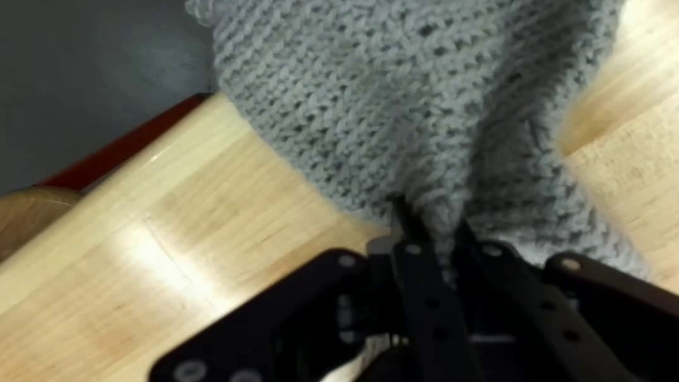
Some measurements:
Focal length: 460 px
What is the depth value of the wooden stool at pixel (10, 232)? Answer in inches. 23.9 in
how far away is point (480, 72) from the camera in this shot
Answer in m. 0.152 m
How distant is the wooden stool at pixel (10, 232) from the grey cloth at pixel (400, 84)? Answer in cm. 64.3 cm
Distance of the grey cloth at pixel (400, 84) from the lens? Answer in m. 0.156 m
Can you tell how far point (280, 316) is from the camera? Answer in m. 0.097 m
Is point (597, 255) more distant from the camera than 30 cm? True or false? false
